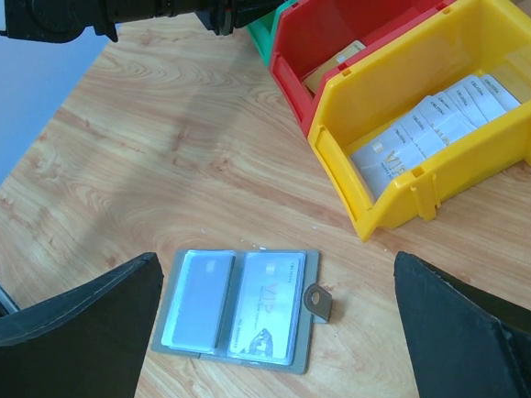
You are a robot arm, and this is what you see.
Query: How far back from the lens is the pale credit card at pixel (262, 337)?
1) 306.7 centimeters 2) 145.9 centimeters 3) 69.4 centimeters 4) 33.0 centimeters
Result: 4
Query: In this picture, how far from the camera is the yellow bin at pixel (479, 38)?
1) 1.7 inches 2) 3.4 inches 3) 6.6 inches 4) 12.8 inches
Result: 4
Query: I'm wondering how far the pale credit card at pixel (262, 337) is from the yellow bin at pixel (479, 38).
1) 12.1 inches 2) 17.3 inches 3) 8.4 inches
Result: 1
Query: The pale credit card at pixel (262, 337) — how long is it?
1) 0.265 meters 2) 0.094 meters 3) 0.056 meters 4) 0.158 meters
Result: 2
